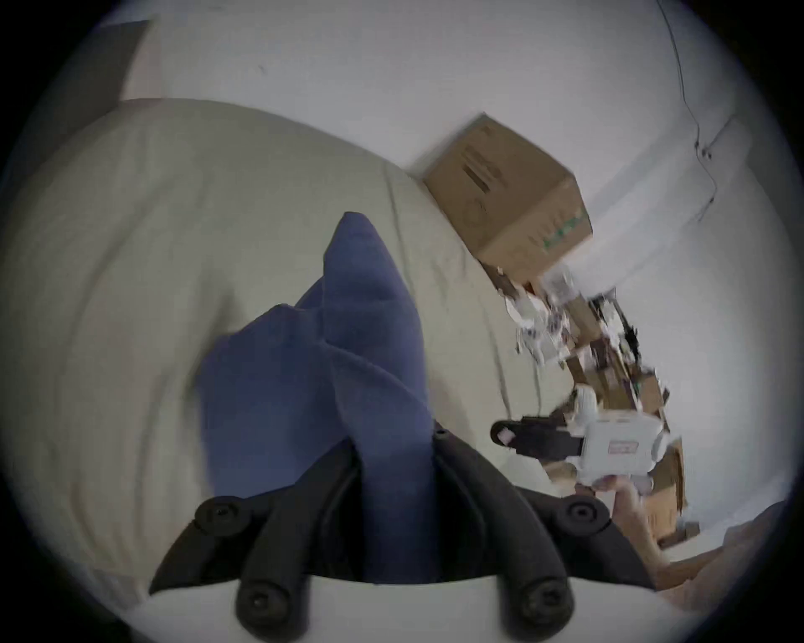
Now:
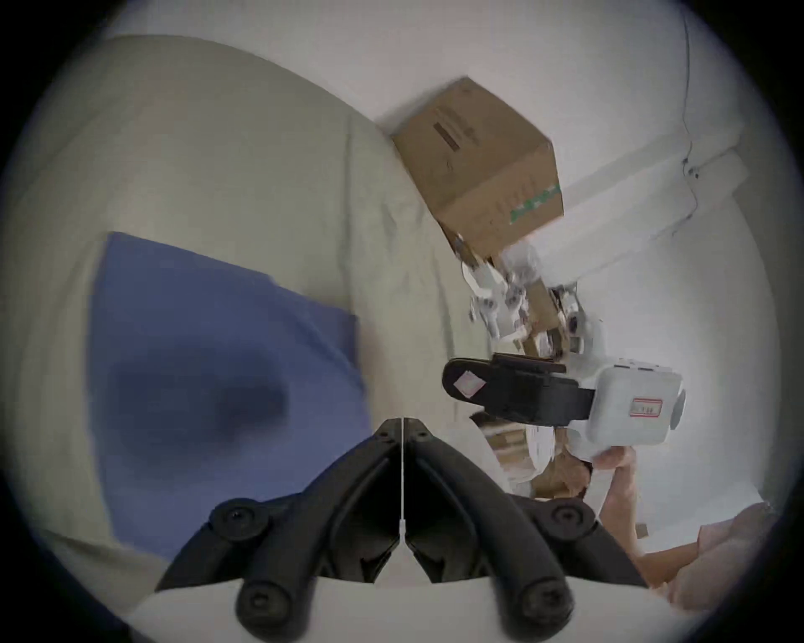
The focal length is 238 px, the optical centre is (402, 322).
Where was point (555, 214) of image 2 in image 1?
[585, 234]
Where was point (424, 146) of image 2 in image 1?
[455, 187]
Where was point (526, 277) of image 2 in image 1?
[566, 296]
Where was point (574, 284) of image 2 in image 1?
[613, 290]
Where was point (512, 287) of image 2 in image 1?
[552, 313]
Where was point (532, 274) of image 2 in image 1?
[570, 293]
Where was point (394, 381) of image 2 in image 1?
[461, 422]
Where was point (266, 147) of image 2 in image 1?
[329, 231]
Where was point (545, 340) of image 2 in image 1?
[588, 354]
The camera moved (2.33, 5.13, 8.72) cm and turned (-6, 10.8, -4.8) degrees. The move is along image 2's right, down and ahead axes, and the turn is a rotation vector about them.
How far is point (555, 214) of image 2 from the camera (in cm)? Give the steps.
In image 1: (585, 234)
Lens distortion: too large to triangulate
Depth by eye ≈ 89.4 cm
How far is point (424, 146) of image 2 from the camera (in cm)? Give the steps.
In image 1: (455, 187)
Lens distortion: too large to triangulate
Depth by eye ≈ 81.2 cm
